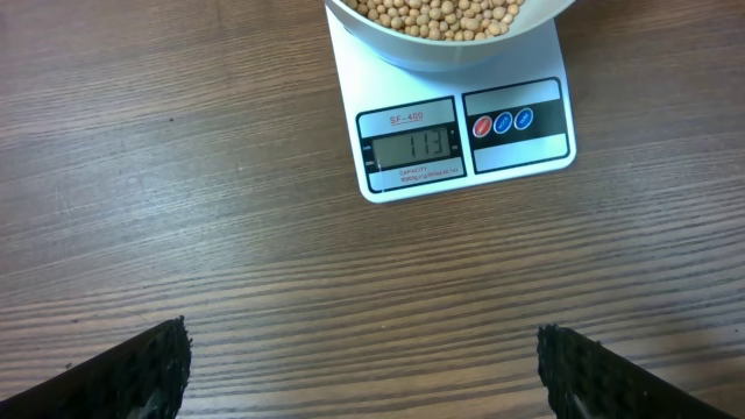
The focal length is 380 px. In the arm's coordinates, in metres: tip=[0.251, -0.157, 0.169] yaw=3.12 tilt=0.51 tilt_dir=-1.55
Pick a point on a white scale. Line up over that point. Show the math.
White scale: at (467, 128)
Spot straight below the gripper: (376, 271)
Error right in the picture ≈ 0.060 m
Error up in the picture ≈ 0.099 m
Picture right, in the arm's axes = (cos(yaw), sin(yaw)) = (cos(3.12), sin(3.12)) = (-1.000, 0.022)
Picture up, in the arm's axes = (-sin(yaw), cos(yaw)) = (-0.022, -1.000)
Move = error right · picture right + error up · picture up = 0.060 · (-1.000, 0.022) + 0.099 · (-0.022, -1.000) = (-0.062, -0.098) m
New position = tip + move = (0.251, -0.157) + (-0.062, -0.098) = (0.189, -0.255) m
Distance to move = √((-0.062)² + (-0.098)²) = 0.116 m
Lined up before the move (within 0.02 m)? 0.116 ≥ 0.02, so no
